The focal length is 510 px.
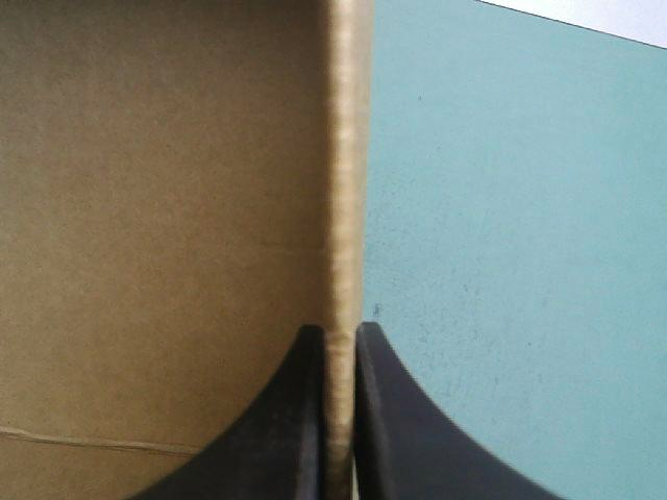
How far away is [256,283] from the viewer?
173mm

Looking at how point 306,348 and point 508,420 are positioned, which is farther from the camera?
point 508,420

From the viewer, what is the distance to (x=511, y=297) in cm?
45.0

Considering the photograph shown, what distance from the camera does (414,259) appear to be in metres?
0.448

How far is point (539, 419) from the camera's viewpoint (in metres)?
0.421

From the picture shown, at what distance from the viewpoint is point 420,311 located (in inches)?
17.09

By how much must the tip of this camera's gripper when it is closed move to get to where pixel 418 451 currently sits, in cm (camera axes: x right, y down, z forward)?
(1.0, -0.1, -5.2)

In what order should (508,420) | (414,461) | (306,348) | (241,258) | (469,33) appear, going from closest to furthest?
(414,461) < (306,348) < (241,258) < (508,420) < (469,33)

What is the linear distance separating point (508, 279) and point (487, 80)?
0.203 metres

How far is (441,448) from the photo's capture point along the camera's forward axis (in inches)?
2.81

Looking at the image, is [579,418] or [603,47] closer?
[579,418]

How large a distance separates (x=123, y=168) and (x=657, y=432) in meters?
0.469

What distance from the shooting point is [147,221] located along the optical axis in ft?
0.574

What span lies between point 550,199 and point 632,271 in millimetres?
96

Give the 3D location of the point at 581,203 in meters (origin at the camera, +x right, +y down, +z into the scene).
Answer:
(0.234, -0.021, 0.490)

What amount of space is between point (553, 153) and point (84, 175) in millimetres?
445

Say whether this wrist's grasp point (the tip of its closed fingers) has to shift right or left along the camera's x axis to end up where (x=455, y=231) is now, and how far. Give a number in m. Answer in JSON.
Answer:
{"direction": "right", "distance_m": 0.109}

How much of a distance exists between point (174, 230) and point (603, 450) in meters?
0.411

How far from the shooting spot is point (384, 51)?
515 mm

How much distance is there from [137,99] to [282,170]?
5.4 centimetres

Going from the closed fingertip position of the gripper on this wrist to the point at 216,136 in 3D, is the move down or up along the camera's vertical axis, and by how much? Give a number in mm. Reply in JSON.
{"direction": "up", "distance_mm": 62}

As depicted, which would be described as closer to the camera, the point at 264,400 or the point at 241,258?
the point at 264,400

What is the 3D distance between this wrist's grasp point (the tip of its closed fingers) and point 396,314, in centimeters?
31.5

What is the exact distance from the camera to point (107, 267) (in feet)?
0.584

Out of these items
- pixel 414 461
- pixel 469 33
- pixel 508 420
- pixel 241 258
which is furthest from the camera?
pixel 469 33

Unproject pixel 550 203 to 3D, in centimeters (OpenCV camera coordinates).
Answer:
(20.4, -2.1, 48.5)

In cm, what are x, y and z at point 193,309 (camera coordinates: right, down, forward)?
(-4.8, 2.9, 17.6)
